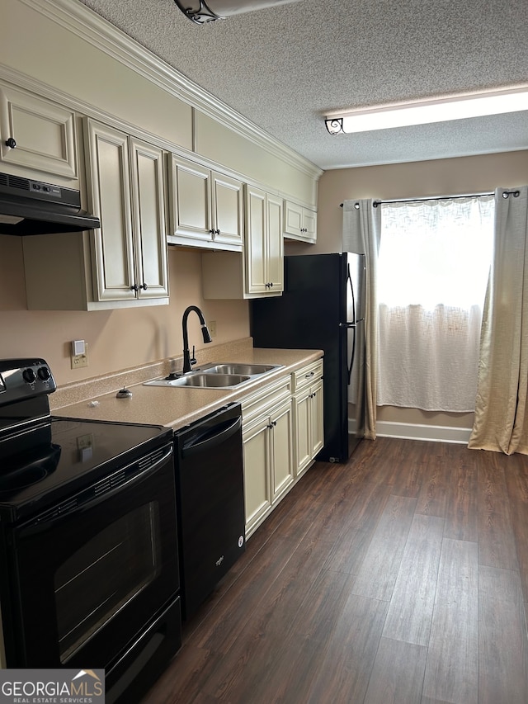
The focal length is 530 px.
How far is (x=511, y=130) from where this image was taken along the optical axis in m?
3.65

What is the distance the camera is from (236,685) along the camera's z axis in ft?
6.28

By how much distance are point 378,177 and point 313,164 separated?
60 cm

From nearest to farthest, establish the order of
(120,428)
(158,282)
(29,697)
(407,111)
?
1. (29,697)
2. (120,428)
3. (158,282)
4. (407,111)

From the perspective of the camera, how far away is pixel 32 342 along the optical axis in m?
2.20

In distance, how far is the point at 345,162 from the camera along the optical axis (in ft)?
14.9

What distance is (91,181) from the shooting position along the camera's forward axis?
2039 millimetres

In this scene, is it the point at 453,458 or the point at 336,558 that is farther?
the point at 453,458

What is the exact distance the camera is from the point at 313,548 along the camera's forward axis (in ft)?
9.50

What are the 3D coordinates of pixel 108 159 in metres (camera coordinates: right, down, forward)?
(-0.63, -0.78, 2.13)

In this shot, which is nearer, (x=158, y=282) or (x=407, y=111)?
(x=158, y=282)

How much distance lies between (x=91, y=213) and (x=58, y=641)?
1477mm

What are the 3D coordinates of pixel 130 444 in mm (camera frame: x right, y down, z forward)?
(-451, 313, 1787)

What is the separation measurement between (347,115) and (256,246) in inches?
38.8

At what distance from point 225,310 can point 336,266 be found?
0.91m

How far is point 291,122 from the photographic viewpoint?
335 centimetres

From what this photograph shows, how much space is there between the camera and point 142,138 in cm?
236

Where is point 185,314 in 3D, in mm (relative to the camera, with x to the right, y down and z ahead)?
(-460, -217, 3082)

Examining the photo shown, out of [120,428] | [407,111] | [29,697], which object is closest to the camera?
[29,697]

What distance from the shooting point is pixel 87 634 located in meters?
1.56

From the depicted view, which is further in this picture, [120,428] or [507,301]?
[507,301]

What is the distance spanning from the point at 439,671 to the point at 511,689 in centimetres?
24

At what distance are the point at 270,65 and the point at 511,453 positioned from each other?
11.6 feet
